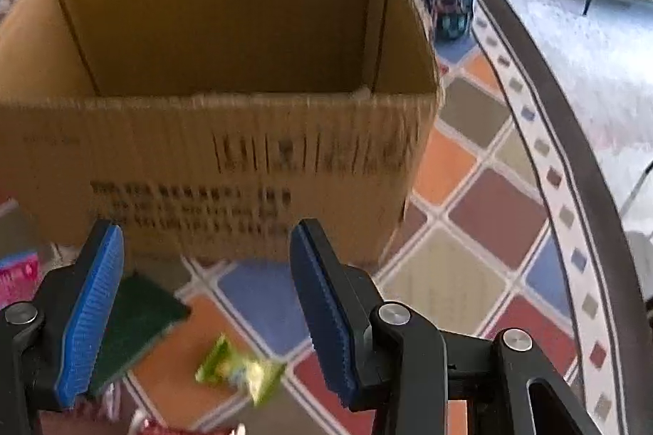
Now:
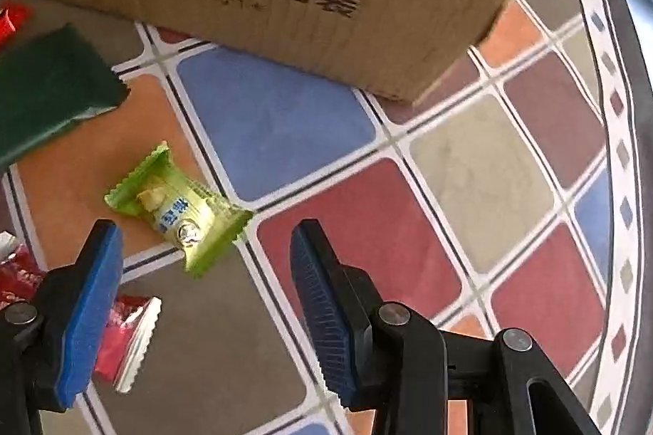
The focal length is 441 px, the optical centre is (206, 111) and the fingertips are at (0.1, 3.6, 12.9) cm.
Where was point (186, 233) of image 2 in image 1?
[250, 384]
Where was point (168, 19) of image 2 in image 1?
[203, 254]
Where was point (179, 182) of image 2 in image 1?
[238, 356]
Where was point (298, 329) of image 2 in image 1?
[335, 423]
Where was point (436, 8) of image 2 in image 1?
[365, 217]
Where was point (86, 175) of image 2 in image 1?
[177, 365]
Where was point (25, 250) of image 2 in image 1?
[151, 416]
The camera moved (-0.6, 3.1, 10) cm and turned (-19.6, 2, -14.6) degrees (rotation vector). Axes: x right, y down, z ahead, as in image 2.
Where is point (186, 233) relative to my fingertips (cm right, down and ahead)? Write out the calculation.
Same point in image 1: (250, 384)
Lens distortion: too large to triangulate
Depth ≈ 14.0 cm
Right of the camera = (x - centre x) · depth / focal length = (186 - 206) · 14.0 / 441 = -0.6 cm
Down from the camera = (y - centre y) · depth / focal length = (233 - 111) · 14.0 / 441 = 3.9 cm
From the fingertips = (right, down, depth) - fingertips = (-0.6, 3.9, 14.0) - (0.1, 3.6, 12.9) = (-0.7, 0.3, 1.1) cm
Between the fingers? maybe
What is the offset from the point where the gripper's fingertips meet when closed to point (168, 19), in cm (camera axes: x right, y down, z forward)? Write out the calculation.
Same point in image 1: (203, 254)
Lens distortion: too large to triangulate
Depth ≈ 18.4 cm
Right of the camera = (x - centre x) · depth / focal length = (168 - 206) · 18.4 / 441 = -1.6 cm
Down from the camera = (y - centre y) · depth / focal length = (19 - 111) · 18.4 / 441 = -3.8 cm
From the fingertips = (right, down, depth) - fingertips = (-1.6, -3.8, 18.4) - (0.1, 3.6, 12.9) = (-1.7, -7.4, 5.5) cm
Between the fingers? no
